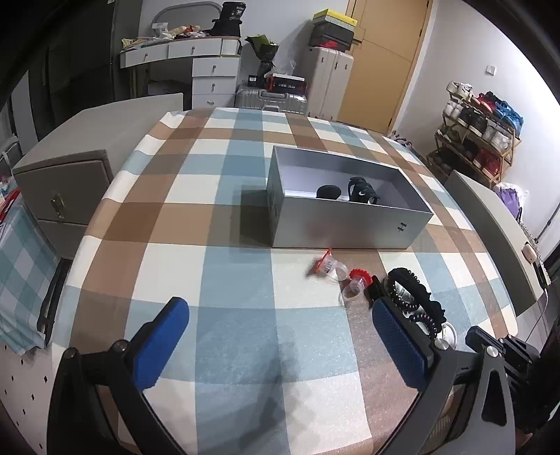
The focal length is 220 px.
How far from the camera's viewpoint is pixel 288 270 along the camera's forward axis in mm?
201

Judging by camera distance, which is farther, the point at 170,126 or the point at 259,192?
the point at 170,126

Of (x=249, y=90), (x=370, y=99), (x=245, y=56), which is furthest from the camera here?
(x=370, y=99)

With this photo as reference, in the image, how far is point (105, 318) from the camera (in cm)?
13.0

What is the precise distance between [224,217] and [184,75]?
6.534 ft

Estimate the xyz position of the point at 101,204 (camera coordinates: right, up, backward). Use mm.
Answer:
(-230, 45, -202)

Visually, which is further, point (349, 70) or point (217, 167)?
point (349, 70)

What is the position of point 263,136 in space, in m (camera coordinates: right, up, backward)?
(-0.034, 0.203, -0.393)

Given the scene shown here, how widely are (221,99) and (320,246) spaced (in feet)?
5.28

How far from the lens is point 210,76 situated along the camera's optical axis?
1.17 meters

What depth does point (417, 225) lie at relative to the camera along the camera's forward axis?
21.5cm

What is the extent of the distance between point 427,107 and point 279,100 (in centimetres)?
160.2

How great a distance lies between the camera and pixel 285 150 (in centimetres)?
23.3

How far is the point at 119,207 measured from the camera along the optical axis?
21.3 centimetres

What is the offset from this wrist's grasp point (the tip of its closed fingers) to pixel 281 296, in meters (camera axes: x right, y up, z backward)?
(0.001, -0.015, -0.051)

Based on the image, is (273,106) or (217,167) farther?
(273,106)

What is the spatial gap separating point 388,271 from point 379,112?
2.43 metres

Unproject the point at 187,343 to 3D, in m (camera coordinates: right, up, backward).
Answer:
(-0.071, -0.079, -0.139)

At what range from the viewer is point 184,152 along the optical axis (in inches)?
12.29

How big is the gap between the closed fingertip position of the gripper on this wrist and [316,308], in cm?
6.4

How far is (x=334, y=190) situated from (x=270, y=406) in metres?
0.21

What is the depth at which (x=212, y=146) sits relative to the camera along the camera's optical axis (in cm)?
33.8

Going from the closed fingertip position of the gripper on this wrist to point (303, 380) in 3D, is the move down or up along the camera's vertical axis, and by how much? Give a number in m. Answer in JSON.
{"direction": "down", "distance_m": 0.071}

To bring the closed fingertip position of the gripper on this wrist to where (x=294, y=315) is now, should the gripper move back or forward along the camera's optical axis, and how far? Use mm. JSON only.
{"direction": "forward", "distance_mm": 41}

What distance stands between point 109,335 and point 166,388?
66 millimetres

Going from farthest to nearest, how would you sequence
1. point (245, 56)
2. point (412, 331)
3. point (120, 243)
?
point (245, 56)
point (120, 243)
point (412, 331)

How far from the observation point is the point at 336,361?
5.87 inches
